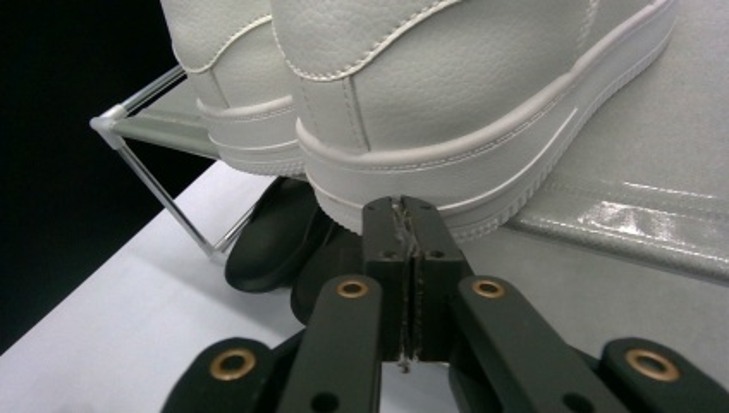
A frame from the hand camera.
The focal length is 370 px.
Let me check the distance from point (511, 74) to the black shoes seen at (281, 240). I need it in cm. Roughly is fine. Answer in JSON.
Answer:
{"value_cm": 31}
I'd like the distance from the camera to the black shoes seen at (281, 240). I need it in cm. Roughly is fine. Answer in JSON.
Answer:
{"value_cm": 38}
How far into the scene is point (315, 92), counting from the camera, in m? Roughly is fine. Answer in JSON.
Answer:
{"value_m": 0.11}
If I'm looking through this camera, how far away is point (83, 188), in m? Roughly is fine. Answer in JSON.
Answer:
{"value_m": 1.07}
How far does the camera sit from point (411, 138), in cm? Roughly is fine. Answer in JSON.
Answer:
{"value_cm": 11}
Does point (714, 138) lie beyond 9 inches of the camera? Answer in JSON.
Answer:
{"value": false}
